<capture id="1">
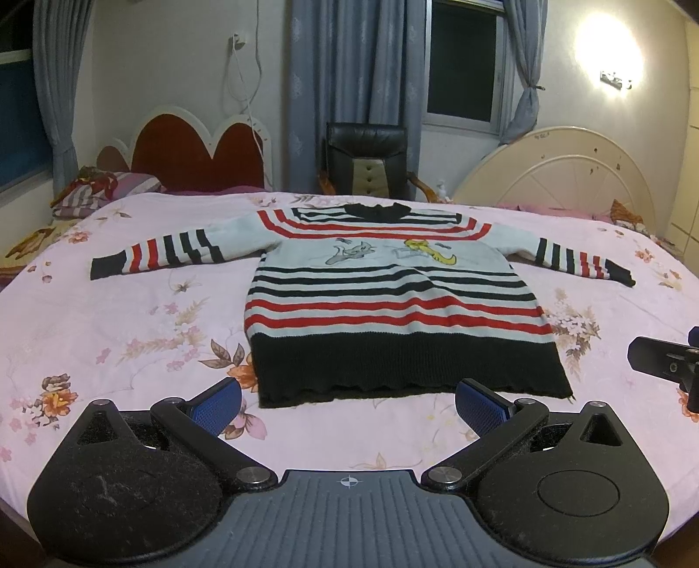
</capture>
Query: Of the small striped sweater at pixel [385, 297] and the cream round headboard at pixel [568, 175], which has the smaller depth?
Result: The small striped sweater.
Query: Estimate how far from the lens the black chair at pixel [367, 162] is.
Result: Around 163 cm.
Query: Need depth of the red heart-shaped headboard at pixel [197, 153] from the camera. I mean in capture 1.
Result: Around 175 cm.
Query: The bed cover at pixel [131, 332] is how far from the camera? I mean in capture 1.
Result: Around 38 cm.
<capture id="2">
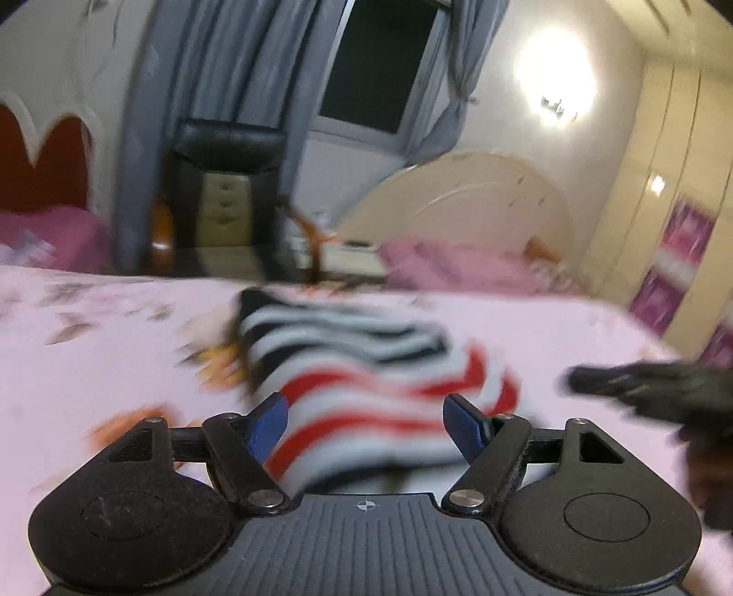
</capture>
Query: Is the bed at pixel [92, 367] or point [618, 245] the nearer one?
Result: The bed at pixel [92, 367].
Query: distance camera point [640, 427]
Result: Around 35 cm.
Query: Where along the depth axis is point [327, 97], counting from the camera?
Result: Around 135 cm.
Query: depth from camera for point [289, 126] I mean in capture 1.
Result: Around 165 cm.
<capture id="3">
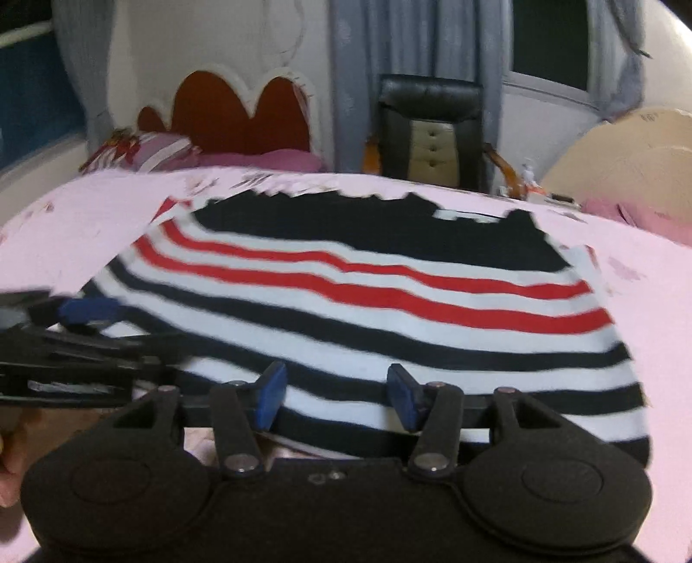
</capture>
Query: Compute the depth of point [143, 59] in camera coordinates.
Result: Around 141 cm.
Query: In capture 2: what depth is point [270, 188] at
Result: Around 123 cm.
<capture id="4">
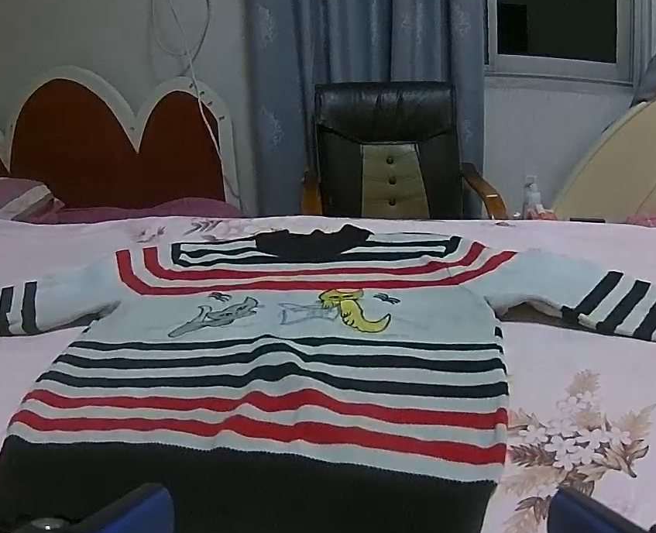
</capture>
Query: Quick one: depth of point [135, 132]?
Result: Around 208 cm.
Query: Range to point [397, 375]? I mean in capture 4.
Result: Around 48 cm.
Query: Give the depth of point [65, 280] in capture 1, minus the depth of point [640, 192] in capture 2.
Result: -159 cm.
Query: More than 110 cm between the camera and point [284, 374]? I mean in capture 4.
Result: No.
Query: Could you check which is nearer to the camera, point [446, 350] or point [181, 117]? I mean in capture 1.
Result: Point [446, 350].
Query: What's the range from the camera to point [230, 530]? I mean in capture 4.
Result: Around 33 cm.
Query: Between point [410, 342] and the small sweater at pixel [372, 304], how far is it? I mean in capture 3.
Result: Around 4 cm.
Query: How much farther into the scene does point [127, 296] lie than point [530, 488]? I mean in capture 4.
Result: Around 33 cm.
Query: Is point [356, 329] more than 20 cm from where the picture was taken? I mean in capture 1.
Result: Yes.
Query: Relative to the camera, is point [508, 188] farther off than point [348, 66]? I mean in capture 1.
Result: Yes.
